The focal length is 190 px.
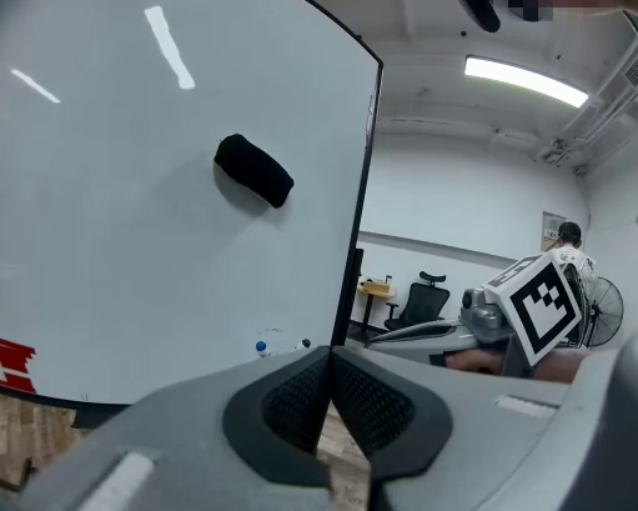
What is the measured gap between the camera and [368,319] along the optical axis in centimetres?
258.0

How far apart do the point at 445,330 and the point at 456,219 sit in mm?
2831

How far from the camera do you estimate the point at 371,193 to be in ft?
9.291

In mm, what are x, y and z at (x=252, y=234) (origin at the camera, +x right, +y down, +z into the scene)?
(-105, -34, 289)

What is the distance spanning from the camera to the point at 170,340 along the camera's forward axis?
0.749 ft

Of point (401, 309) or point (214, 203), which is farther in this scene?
point (401, 309)

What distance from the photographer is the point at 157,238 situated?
208 mm

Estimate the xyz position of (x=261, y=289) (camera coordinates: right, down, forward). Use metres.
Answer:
(-0.098, 0.057, 0.311)

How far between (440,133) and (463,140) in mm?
402

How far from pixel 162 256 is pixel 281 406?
0.256 m

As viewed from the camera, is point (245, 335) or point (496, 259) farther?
point (496, 259)

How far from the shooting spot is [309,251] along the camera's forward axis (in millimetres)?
361

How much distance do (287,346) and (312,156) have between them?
1.239 ft

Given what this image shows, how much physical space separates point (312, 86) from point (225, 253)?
357 mm

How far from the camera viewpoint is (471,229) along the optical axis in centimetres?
216.7

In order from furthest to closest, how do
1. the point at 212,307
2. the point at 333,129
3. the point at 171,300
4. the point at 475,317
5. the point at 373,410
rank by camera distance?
1. the point at 333,129
2. the point at 212,307
3. the point at 171,300
4. the point at 475,317
5. the point at 373,410

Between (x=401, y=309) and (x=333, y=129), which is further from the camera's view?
(x=401, y=309)

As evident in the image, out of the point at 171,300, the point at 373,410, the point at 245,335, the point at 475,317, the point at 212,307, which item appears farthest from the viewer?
the point at 245,335

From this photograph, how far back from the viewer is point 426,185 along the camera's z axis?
2453 millimetres

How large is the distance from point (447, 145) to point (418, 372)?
11.261 ft

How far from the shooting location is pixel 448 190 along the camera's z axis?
231.0 centimetres

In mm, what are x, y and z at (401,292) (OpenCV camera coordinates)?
(1190, 545, 2550)

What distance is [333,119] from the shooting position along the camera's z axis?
0.346 m
